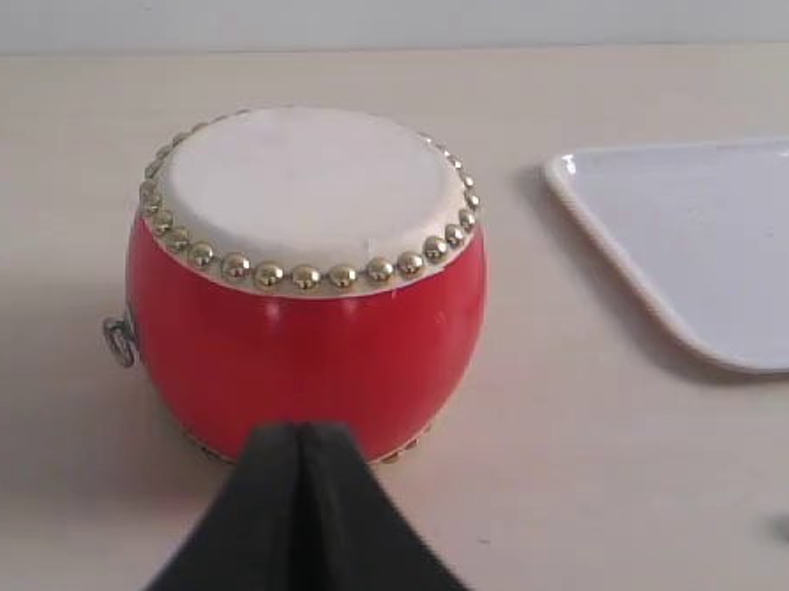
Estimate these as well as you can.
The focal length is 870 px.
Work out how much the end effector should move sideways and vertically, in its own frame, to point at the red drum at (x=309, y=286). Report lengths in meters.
0.005m to the right; 0.033m down

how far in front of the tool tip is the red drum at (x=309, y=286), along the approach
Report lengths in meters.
about 0.150m

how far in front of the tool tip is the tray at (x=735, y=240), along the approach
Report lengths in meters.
about 0.340m

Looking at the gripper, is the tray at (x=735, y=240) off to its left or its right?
right

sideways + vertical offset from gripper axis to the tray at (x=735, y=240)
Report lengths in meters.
0.236m to the right; 0.085m down

